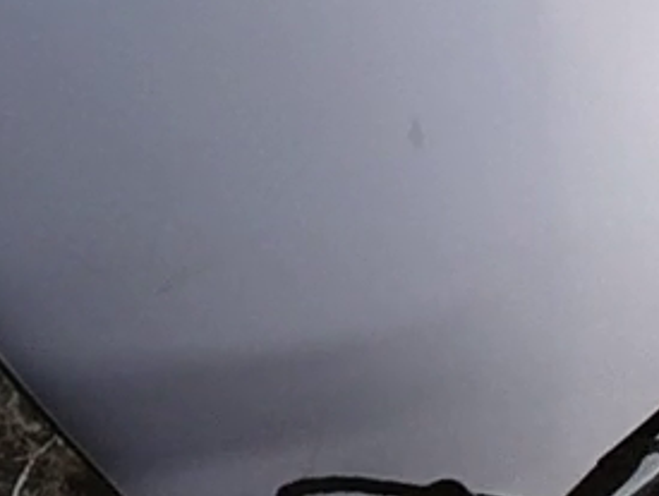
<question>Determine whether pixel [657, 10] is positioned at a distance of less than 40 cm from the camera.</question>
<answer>no</answer>
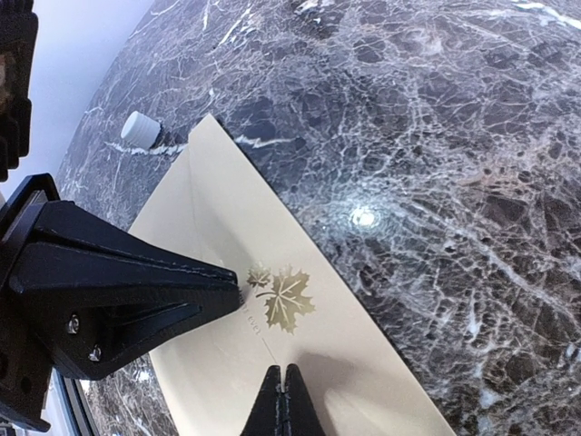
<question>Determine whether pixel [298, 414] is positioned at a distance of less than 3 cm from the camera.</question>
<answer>no</answer>
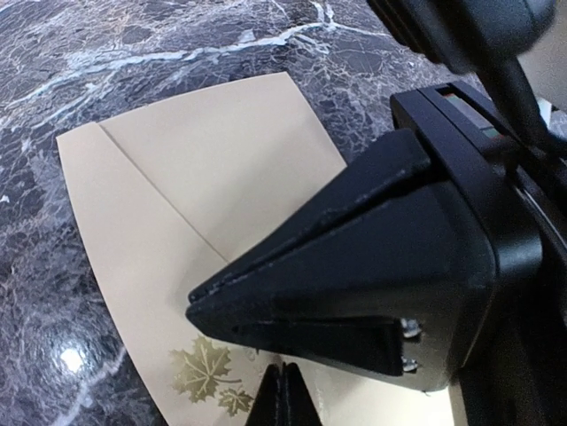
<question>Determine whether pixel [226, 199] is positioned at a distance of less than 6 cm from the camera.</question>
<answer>no</answer>
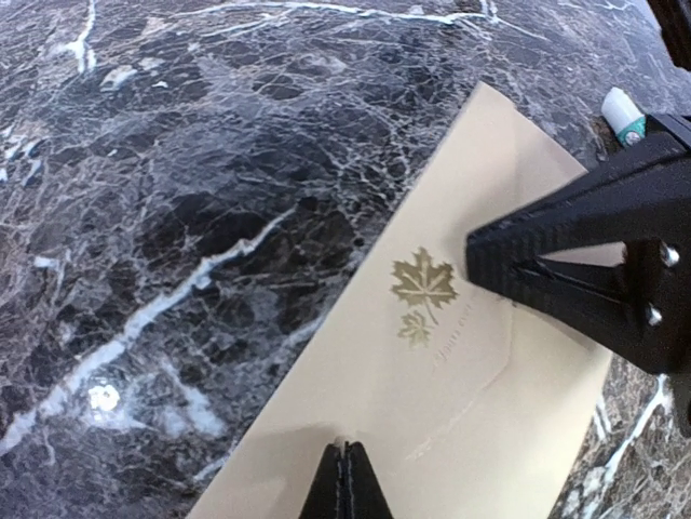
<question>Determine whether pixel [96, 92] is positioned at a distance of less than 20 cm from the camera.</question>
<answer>yes</answer>
